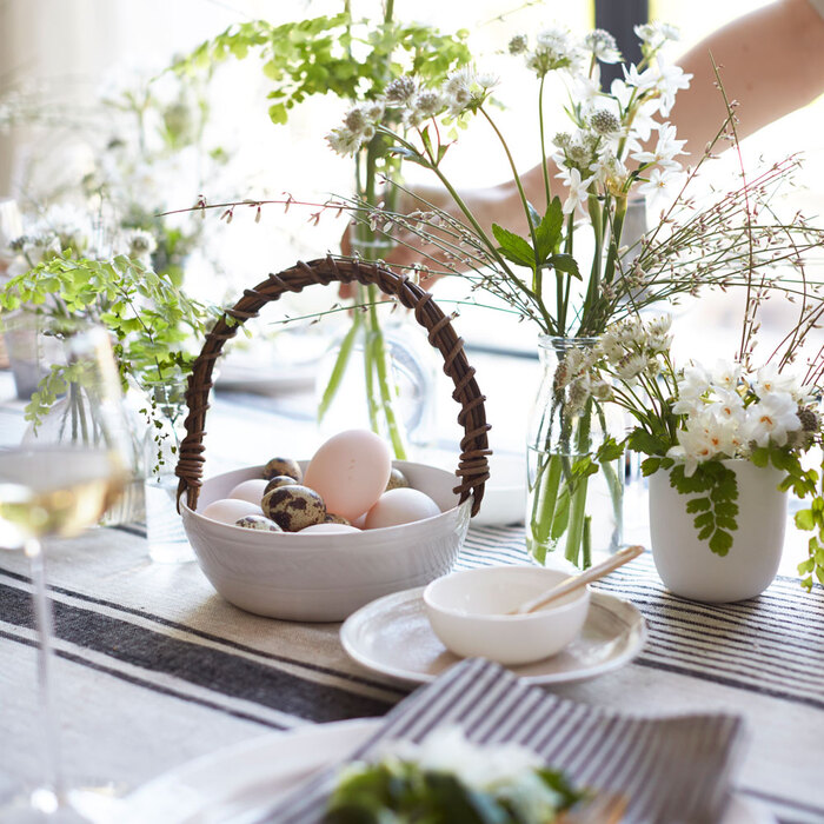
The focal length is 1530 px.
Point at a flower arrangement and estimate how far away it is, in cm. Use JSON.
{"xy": [366, 88], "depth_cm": 121.9}
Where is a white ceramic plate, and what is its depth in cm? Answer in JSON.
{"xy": [425, 657], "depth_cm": 86.3}
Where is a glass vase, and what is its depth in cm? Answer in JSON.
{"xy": [570, 460], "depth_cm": 98.4}
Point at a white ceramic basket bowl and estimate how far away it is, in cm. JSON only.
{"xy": [326, 557], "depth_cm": 91.5}
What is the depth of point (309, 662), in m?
0.886
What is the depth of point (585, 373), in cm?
94.4
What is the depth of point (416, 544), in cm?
93.6
